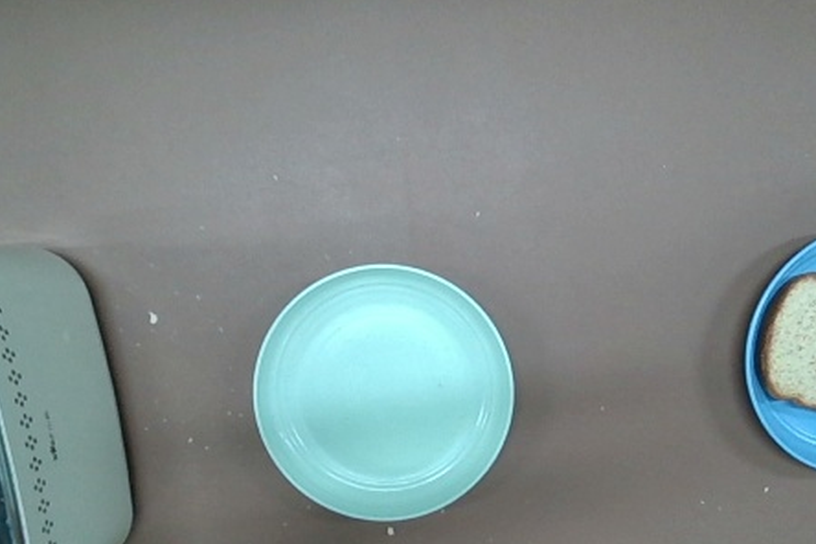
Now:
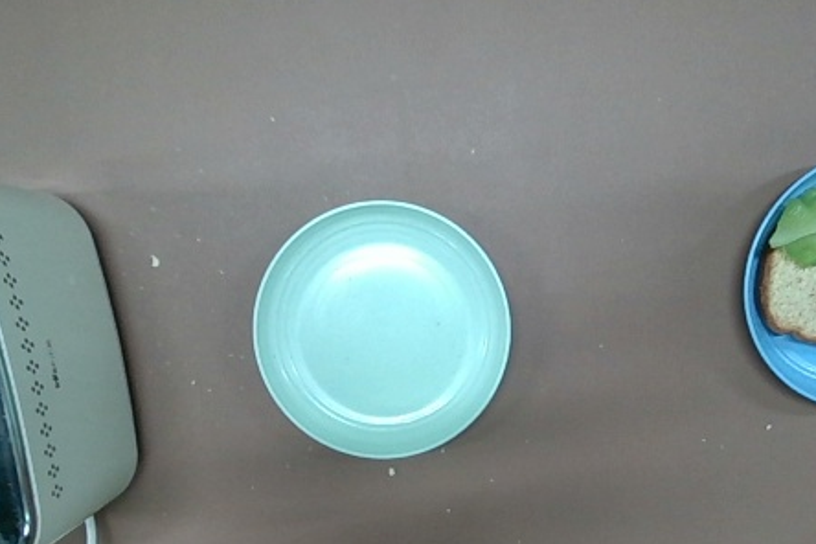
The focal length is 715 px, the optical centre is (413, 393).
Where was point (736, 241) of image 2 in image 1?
[737, 308]
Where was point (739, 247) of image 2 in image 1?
[741, 314]
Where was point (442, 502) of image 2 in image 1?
out of view
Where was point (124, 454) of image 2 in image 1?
[119, 516]
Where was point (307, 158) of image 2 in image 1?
[310, 218]
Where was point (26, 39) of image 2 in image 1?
[24, 92]
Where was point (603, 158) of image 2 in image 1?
[608, 224]
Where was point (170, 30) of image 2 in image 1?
[172, 86]
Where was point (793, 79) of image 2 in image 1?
[795, 150]
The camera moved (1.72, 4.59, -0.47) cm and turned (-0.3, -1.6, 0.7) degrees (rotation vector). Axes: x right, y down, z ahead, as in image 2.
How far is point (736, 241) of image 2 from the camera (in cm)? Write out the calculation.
In image 1: (737, 308)
Lens distortion: small
Corrected for the turn = (737, 308) rotated by (0.3, 1.6, -0.7) degrees = (760, 299)
Disparity in y = 299 - 241 = 58 px
Pixels from centre = 299 - 393 = -94 px
Depth = (focal length * move down - pixels from centre * move ahead) / disparity = (715 * 4.59 - (-94) * (-0.47)) / 58 = (3281.85 - 44.18) / 58 = 3237.67 / 58 = 55.8 cm
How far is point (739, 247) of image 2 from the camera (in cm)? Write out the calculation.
In image 1: (741, 314)
Lens distortion: small
Corrected for the turn = (741, 314) rotated by (0.3, 1.6, -0.7) degrees = (765, 305)
Disparity in y = 305 - 247 = 58 px
Pixels from centre = 305 - 393 = -88 px
Depth = (focal length * move down - pixels from centre * move ahead) / disparity = (715 * 4.59 - (-88) * (-0.47)) / 58 = (3281.85 - 41.36) / 58 = 3240.49 / 58 = 55.9 cm
